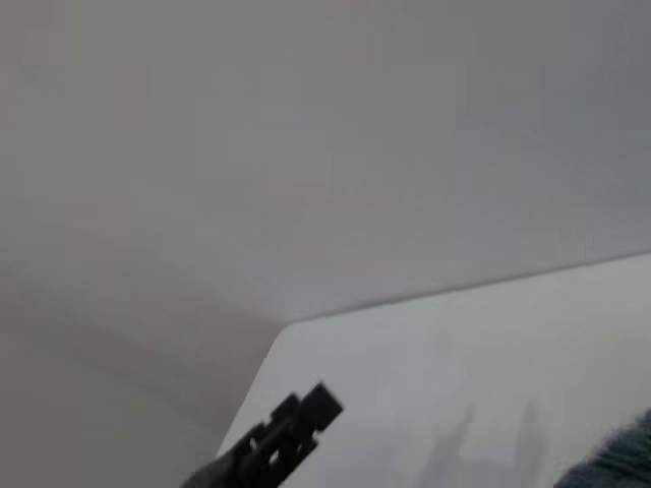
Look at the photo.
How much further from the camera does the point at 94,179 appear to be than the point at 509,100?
About 21.7 cm
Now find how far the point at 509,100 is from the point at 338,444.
About 32.0 cm
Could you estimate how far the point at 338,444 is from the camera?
About 51.6 cm
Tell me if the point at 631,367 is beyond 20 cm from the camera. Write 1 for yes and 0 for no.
1
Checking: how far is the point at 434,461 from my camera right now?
About 41.9 cm
